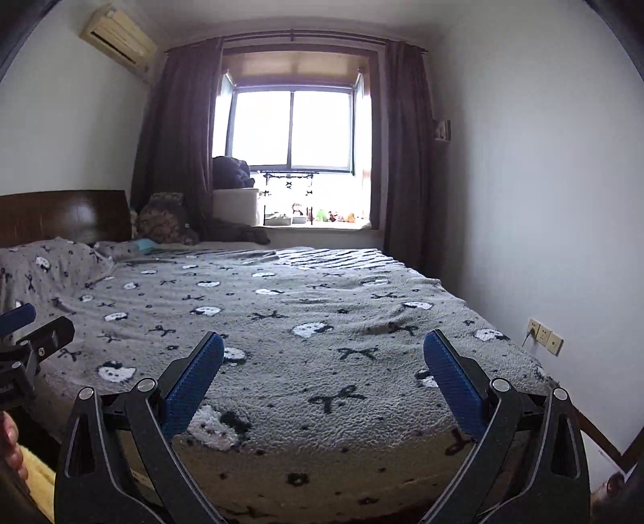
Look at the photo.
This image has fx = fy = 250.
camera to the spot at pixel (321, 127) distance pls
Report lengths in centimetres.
around 247.8cm
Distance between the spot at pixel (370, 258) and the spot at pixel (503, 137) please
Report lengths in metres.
around 1.151m
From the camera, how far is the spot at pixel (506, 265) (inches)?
around 45.9in
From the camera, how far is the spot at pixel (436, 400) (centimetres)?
around 31.5cm
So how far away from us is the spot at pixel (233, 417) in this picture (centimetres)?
around 29.0cm
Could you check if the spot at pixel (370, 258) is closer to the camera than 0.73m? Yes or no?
no
